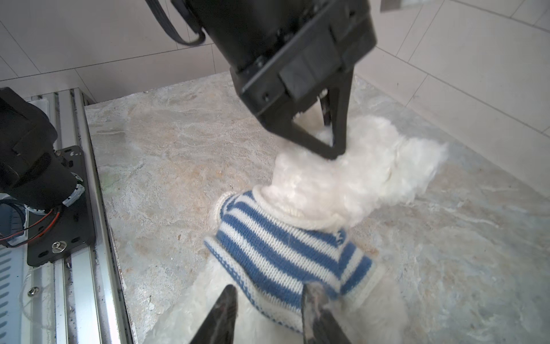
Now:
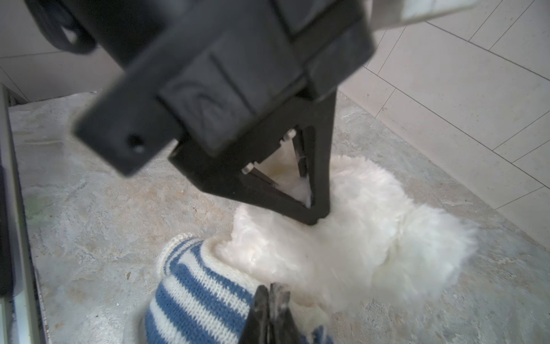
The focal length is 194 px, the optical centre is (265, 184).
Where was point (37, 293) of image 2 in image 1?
[112, 246]
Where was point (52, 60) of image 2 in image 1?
[115, 67]
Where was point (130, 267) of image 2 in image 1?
[180, 230]
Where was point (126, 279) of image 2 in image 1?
[177, 239]
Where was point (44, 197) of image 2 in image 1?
[113, 174]
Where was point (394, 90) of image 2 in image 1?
[425, 76]
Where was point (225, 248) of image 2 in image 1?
[271, 186]
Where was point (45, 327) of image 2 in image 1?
[119, 270]
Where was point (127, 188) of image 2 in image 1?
[176, 169]
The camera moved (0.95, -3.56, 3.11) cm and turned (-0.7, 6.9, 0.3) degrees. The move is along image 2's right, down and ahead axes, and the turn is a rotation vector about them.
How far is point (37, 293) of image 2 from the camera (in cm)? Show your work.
In image 1: (112, 246)
Lens distortion: small, but non-square pixels can throw off triangulation
Depth ≈ 22.2 cm
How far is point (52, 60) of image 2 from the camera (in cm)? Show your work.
In image 1: (115, 67)
Lens distortion: small, but non-square pixels can throw off triangulation
Depth ≈ 40.1 cm
